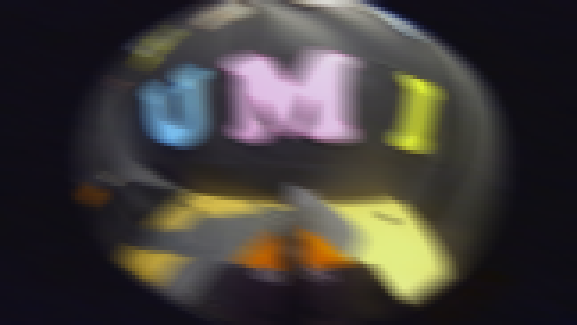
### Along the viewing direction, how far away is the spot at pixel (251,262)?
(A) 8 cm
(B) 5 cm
(A)

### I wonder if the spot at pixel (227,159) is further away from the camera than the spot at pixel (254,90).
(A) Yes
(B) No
(A)

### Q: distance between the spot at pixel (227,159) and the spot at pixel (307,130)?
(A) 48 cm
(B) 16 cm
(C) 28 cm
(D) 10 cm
(C)

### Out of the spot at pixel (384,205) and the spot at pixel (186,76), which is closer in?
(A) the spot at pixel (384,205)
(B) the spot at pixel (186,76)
(B)

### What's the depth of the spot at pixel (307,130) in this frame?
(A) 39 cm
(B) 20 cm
(A)

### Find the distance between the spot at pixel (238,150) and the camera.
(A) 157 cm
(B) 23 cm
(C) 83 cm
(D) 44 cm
(D)

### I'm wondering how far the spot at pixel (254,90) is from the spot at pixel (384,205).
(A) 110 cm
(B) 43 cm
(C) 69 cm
(C)

